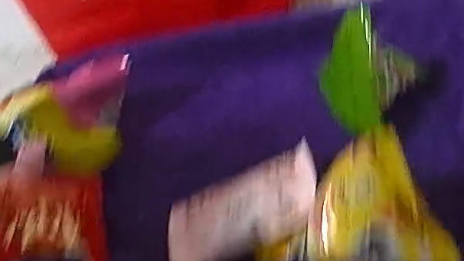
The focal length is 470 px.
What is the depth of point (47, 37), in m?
0.40
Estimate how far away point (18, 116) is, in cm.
26.8
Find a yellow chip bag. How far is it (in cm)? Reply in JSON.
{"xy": [370, 218], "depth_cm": 16.3}
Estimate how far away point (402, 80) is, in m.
0.23
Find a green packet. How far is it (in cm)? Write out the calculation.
Pixel: (361, 79)
Edge pixels: (333, 40), (390, 106)
Apparent size = √((390 - 333)² + (106 - 40)²) = 87 px
Real size ≈ 4.4 cm
Depth = focal length × real size / apparent size = 470 × 4.4 / 87 = 23.8 cm
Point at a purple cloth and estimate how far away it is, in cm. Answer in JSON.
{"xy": [217, 100], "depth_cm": 31.5}
